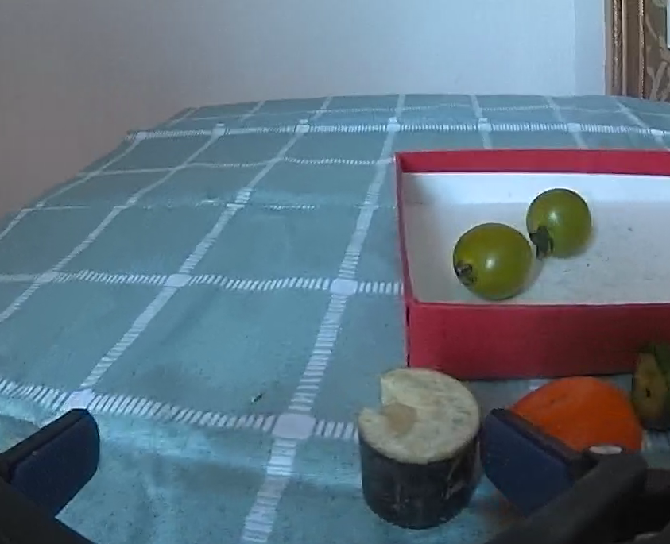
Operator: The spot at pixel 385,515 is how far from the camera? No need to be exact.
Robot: Around 6in
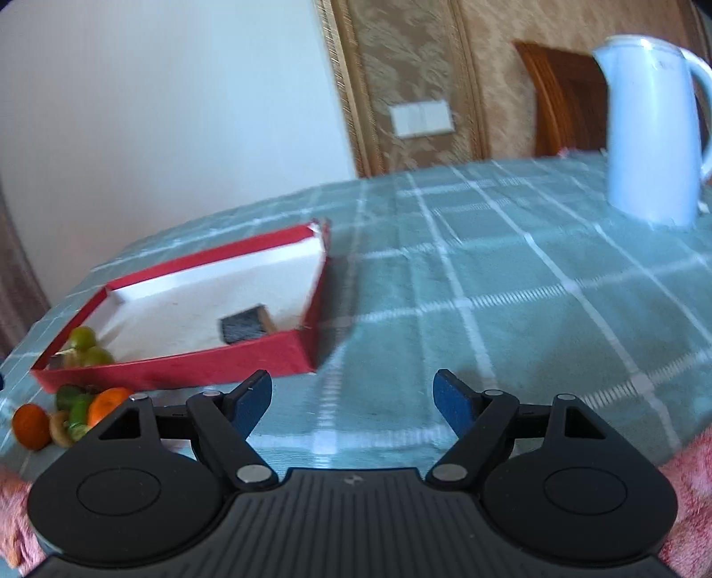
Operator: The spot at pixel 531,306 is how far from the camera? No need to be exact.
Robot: Around 8in
